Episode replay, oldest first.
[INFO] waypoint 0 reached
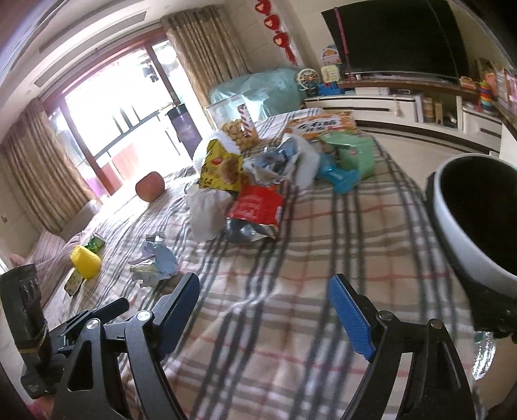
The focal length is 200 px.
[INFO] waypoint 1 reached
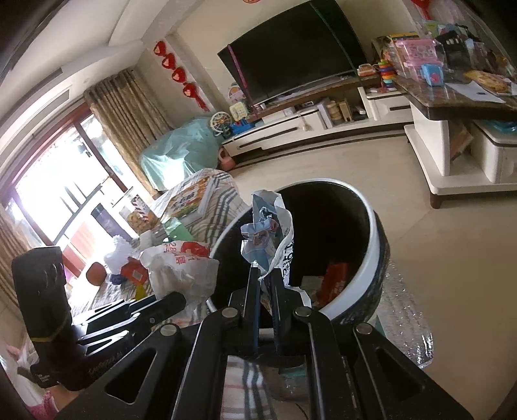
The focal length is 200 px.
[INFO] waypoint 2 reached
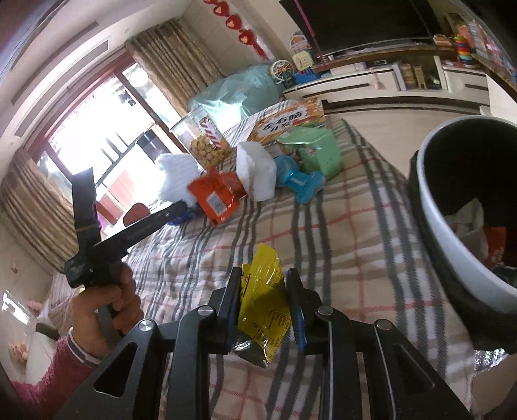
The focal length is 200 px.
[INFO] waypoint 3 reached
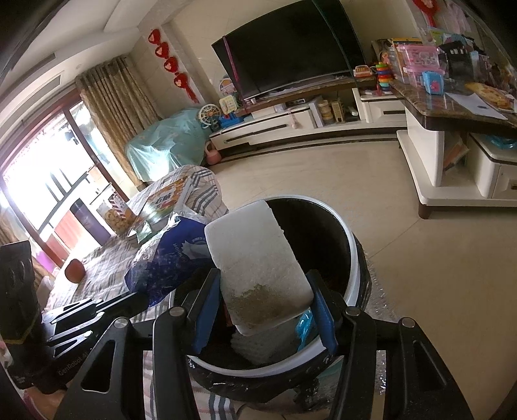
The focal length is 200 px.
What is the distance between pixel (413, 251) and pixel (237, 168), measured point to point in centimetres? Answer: 158.2cm
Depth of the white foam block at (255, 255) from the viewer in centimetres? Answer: 11.4cm
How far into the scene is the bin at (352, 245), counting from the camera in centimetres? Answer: 14.1cm
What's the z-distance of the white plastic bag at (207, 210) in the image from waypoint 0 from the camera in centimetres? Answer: 24.1cm
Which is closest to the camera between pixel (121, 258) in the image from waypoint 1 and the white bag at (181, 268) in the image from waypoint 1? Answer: the white bag at (181, 268) in the image from waypoint 1
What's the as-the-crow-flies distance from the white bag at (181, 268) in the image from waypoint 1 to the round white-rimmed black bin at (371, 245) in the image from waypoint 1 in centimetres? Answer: 15.0cm
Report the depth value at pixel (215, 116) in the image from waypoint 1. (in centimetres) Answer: 190.7cm
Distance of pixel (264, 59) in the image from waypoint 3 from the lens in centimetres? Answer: 123.7cm
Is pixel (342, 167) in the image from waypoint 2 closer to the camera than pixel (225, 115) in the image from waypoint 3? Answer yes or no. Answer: yes
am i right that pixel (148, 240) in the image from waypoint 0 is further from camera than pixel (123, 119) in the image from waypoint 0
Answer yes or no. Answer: no
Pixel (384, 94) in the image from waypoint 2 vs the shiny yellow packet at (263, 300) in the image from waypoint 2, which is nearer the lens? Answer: the shiny yellow packet at (263, 300) in the image from waypoint 2
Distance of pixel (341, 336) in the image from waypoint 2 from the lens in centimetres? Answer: 6.1cm
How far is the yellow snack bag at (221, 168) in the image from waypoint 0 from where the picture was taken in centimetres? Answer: 21.9cm
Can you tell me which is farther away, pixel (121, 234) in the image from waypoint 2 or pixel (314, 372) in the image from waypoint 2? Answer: pixel (121, 234) in the image from waypoint 2
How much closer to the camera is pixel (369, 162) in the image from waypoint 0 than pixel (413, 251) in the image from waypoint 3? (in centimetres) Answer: 35.1cm
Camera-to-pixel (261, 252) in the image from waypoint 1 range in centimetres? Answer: 13.4cm
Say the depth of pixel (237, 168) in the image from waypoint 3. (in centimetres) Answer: 180.0cm
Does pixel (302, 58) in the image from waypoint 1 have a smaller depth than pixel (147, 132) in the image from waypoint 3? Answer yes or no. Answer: yes
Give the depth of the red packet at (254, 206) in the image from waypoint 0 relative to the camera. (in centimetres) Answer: 20.3cm
